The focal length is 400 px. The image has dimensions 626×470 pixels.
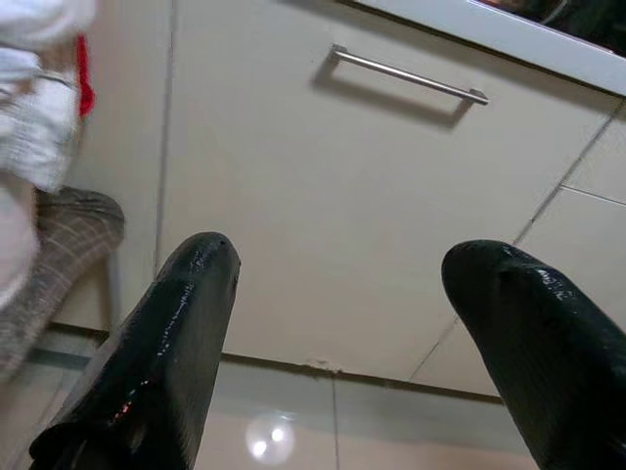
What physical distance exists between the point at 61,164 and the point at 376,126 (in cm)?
35.7

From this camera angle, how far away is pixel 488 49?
45.2 cm

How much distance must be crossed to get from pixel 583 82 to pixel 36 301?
0.665 meters

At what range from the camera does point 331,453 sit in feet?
2.617

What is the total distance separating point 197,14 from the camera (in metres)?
0.437

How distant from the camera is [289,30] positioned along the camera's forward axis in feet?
1.453

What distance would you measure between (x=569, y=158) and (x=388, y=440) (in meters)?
0.647

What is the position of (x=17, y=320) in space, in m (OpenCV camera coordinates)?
(-0.283, 0.087, 0.381)

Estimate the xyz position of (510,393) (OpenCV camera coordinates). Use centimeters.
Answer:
(4.0, 3.3, 7.9)

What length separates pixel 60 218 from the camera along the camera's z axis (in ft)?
1.756

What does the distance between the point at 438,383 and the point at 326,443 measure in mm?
278

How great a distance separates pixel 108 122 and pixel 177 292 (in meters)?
0.526

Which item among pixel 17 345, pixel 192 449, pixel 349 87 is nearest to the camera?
pixel 192 449

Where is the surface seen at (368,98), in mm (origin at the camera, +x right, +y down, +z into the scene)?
(70, -161, 485)

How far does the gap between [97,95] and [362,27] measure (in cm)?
33.1

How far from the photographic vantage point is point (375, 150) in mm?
528

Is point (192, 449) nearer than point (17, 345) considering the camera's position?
Yes

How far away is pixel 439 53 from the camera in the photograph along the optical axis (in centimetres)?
45.2

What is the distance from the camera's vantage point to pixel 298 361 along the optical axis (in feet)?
2.785

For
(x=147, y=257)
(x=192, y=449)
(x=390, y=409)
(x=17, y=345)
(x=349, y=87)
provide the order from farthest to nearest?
(x=390, y=409), (x=147, y=257), (x=349, y=87), (x=17, y=345), (x=192, y=449)

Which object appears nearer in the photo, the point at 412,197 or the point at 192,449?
the point at 192,449

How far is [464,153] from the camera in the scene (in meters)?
0.531

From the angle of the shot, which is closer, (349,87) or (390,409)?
(349,87)
